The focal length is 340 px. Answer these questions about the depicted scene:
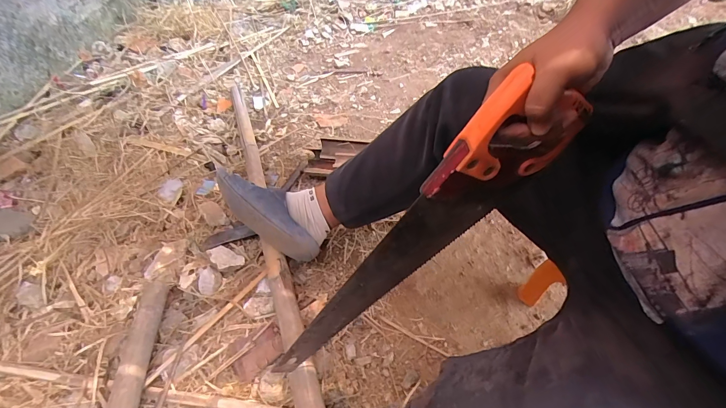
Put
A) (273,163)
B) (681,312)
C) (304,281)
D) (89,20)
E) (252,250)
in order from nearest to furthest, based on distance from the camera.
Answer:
(681,312), (304,281), (252,250), (273,163), (89,20)

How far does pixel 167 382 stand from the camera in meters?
0.574

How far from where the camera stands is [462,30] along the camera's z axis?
181.8 cm

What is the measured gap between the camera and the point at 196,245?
0.764m

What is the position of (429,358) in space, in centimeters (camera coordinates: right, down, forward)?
(12.2, 28.4, 62.6)

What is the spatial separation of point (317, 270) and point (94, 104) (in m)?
1.125

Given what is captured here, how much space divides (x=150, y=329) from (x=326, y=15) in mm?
1896

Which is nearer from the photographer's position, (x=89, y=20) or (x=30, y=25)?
(x=30, y=25)

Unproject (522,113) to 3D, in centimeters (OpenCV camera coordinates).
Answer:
(14.5, -8.2, 31.1)

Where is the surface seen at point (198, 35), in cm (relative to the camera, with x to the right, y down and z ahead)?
(-79.1, -81.0, 164.1)

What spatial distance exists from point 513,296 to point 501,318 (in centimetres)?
6.0

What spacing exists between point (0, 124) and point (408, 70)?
1.535 m

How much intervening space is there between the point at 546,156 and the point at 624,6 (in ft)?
0.465

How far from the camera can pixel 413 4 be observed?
2059mm

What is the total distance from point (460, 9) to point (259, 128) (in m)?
1.600

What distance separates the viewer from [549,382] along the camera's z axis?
0.734 feet

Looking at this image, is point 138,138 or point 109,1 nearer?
point 138,138

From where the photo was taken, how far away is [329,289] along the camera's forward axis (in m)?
0.699

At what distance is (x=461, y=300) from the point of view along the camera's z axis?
0.707m

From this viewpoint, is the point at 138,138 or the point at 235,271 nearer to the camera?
the point at 235,271

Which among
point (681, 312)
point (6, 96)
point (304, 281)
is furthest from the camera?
point (6, 96)

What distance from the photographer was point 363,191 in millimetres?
622

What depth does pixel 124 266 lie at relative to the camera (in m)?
0.735
